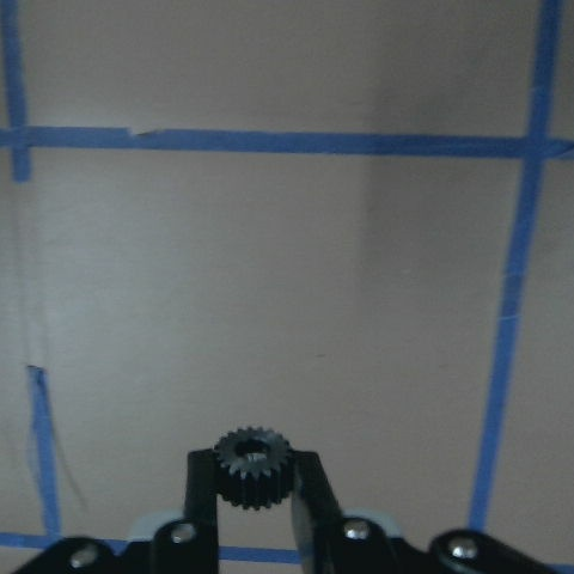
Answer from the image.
The width of the gear is 1.9 cm.
In this image, the depth of the gear is roughly 13.7 cm.
